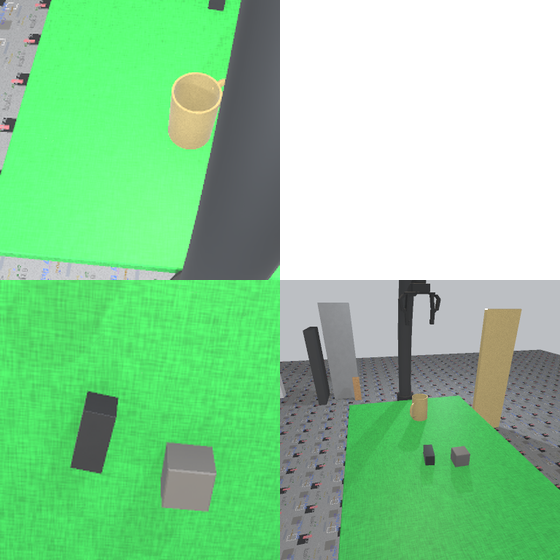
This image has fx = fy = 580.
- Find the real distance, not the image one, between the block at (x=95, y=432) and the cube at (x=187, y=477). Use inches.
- 3.8 inches or so.
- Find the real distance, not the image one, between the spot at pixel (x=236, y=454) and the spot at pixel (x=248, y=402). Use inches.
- 2.4 inches or so.
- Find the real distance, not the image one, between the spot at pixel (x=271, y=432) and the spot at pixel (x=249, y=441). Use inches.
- 0.9 inches or so.
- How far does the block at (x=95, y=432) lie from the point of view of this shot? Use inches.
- The block at (x=95, y=432) sits about 21.0 inches away.
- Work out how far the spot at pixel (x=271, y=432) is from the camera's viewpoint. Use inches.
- I'd estimate 22.6 inches.
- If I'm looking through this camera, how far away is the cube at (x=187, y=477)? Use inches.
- It's roughly 21.5 inches from the lens.
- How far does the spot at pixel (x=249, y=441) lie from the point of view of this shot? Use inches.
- Somewhere near 22.8 inches.
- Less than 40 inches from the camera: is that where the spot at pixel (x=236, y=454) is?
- Yes
